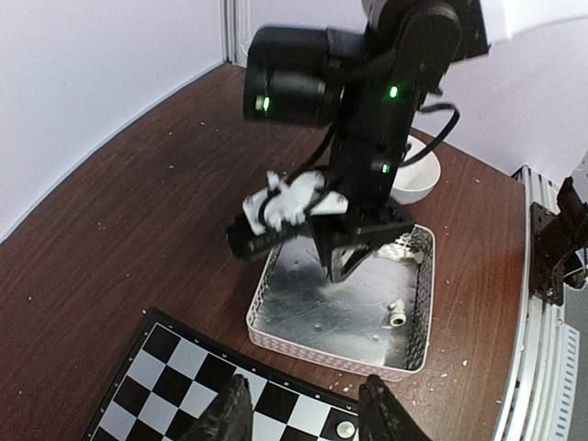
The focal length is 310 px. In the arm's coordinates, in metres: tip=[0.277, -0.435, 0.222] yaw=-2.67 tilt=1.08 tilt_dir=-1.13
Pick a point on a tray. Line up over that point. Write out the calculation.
Tray: at (305, 317)
Going straight down, the gripper lands at: (290, 418)
Error right in the image ≈ 0.013 m
Error up in the image ≈ 0.107 m
Image right, in the arm's axes = (cos(yaw), sin(yaw)) = (cos(-2.67), sin(-2.67)) = (-0.891, -0.454)
Image up, in the arm's axes = (-sin(yaw), cos(yaw)) = (0.454, -0.891)
Move = error right × image right + error up × image up = 0.013 × (-0.891, -0.454) + 0.107 × (0.454, -0.891) = (0.037, -0.101) m
Target = tip + move = (0.277, -0.435) + (0.037, -0.101) = (0.314, -0.536) m
Length of the move = √(0.037² + (-0.101)²) = 0.108 m
Already lined up (within 0.02 m)? 0.108 ≥ 0.02, so no
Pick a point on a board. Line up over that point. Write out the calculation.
Board: at (175, 369)
Going straight down, the gripper lands at: (290, 418)
Error right in the image ≈ -0.113 m
Error up in the image ≈ 0.036 m
Image right, in the arm's axes = (cos(yaw), sin(yaw)) = (cos(-2.67), sin(-2.67)) = (-0.891, -0.454)
Image up, in the arm's axes = (-sin(yaw), cos(yaw)) = (0.454, -0.891)
Move = error right × image right + error up × image up = -0.113 × (-0.891, -0.454) + 0.036 × (0.454, -0.891) = (0.117, 0.019) m
Target = tip + move = (0.277, -0.435) + (0.117, 0.019) = (0.394, -0.416) m
Length of the move = √(0.117² + 0.019²) = 0.119 m
Already lined up (within 0.02 m)? 0.119 ≥ 0.02, so no
